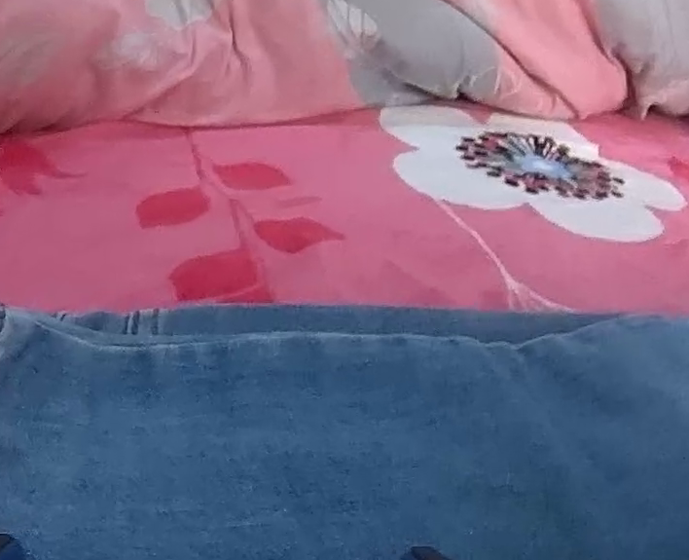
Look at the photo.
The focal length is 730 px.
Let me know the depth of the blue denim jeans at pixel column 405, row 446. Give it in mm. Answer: Around 224 mm.
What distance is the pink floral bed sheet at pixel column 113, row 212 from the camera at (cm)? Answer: Around 40.4 cm.
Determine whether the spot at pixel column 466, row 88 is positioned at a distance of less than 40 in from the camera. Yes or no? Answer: Yes.
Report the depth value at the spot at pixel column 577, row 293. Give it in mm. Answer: Around 378 mm.
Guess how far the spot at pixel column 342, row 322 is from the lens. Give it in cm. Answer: Around 27.1 cm.
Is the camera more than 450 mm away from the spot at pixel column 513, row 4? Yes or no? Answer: Yes.
